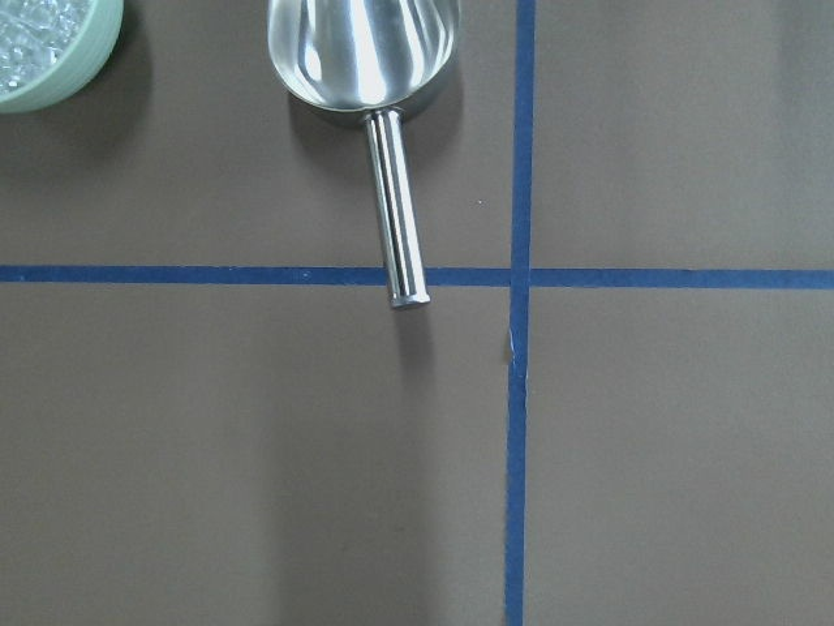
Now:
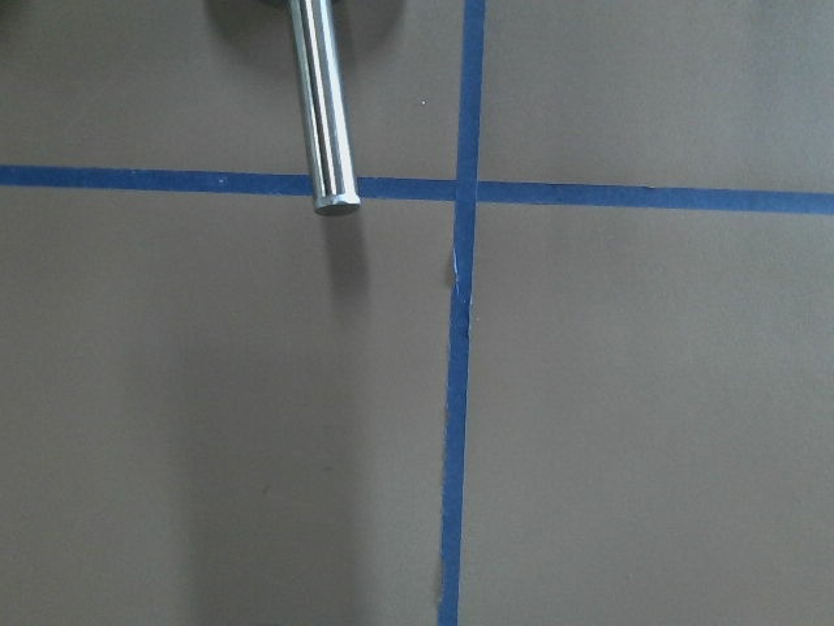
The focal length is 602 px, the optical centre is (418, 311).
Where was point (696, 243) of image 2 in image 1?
[735, 319]
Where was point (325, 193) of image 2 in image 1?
[400, 295]
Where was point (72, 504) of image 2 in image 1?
[177, 559]
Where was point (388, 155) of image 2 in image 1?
[450, 248]
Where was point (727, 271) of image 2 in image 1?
[766, 345]
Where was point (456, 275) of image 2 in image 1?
[513, 353]
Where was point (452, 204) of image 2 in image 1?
[508, 289]
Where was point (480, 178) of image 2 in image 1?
[532, 265]
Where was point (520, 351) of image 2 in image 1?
[574, 421]
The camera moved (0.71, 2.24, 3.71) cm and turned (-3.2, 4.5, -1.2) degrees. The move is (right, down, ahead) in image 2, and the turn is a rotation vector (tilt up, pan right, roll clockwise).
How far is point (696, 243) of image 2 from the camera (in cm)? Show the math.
In image 1: (735, 319)
Lens distortion: small
Corrected for the turn = (735, 319) rotated by (3.2, -4.5, 1.2) degrees = (677, 292)
Parallax in y = 292 − 243 = 49 px
Pixels from centre = 292 − 311 = -19 px
Depth = (focal length × move down − pixels from centre × move ahead) ÷ parallax = (602 × 2.24 − (-19) × 3.71) ÷ 49 = (1348.48 − (-70.49)) ÷ 49 = 1418.97 ÷ 49 = 29.0 cm
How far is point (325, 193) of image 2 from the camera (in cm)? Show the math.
In image 1: (400, 295)
Lens distortion: small
Corrected for the turn = (400, 295) rotated by (3.2, -4.5, 1.2) degrees = (353, 260)
Parallax in y = 260 − 193 = 67 px
Pixels from centre = 260 − 311 = -51 px
Depth = (focal length × move down − pixels from centre × move ahead) ÷ parallax = (602 × 2.24 − (-51) × 3.71) ÷ 67 = (1348.48 − (-189.21)) ÷ 67 = 1537.69 ÷ 67 = 23.0 cm
